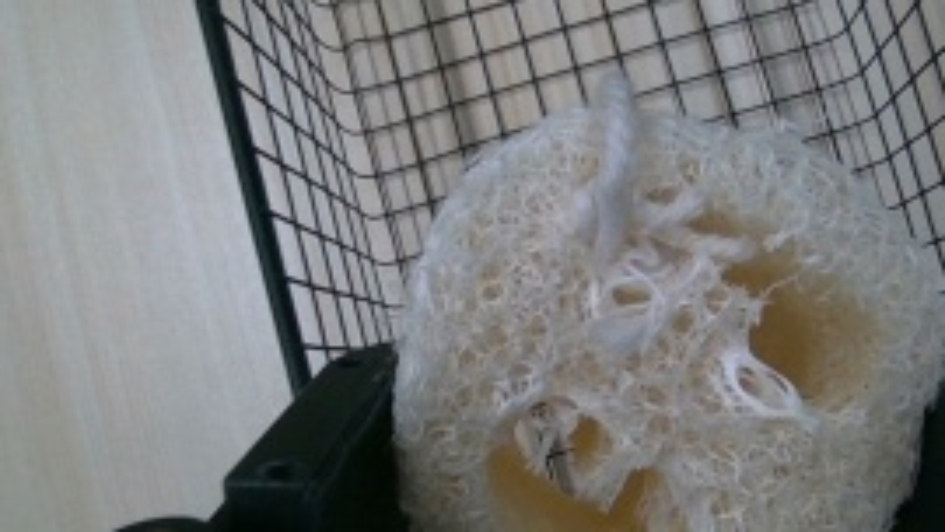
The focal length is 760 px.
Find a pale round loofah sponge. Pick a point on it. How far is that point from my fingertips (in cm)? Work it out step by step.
Where the fingertips would meet: pixel (632, 379), depth ≈ 11.2 cm
Pale round loofah sponge: pixel (680, 313), depth ≈ 6.9 cm
Ahead = object depth - fingertip depth = 6.9 - 11.2 = -4.3 cm
Right of the fingertips ≈ 0.1 cm
Down from the fingertips ≈ -0.9 cm
Distance = √(ahead² + right² + down²) = √((-4.3)² + 0.1² + (-0.9)²) = 4.4 cm
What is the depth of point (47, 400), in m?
0.224
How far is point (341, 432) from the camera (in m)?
0.072
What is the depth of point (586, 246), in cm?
6.6
